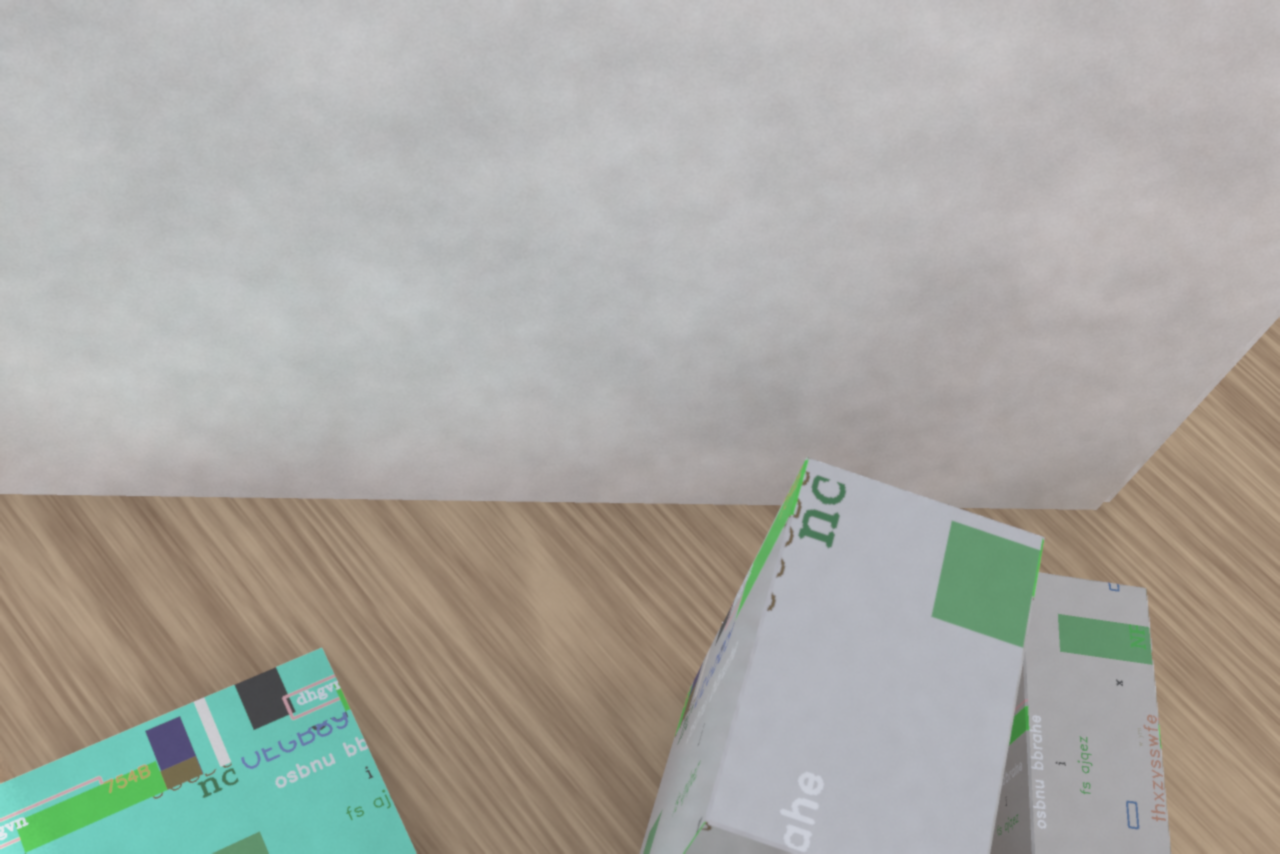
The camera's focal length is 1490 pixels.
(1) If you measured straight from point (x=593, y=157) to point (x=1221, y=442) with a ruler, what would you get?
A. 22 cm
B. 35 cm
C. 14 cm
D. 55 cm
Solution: B.
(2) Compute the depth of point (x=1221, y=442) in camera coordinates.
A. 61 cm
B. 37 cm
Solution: A.
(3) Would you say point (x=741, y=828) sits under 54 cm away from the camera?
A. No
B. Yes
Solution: B.
